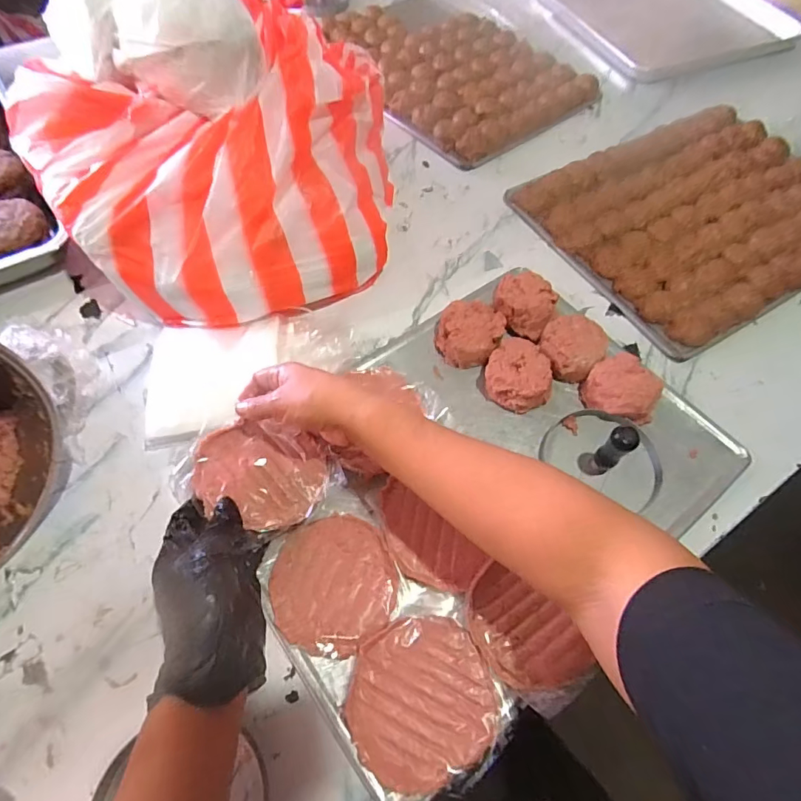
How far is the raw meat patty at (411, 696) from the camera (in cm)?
36.1
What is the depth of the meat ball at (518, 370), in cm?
49.3
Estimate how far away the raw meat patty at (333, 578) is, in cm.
39.6
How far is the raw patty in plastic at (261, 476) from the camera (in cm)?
41.6
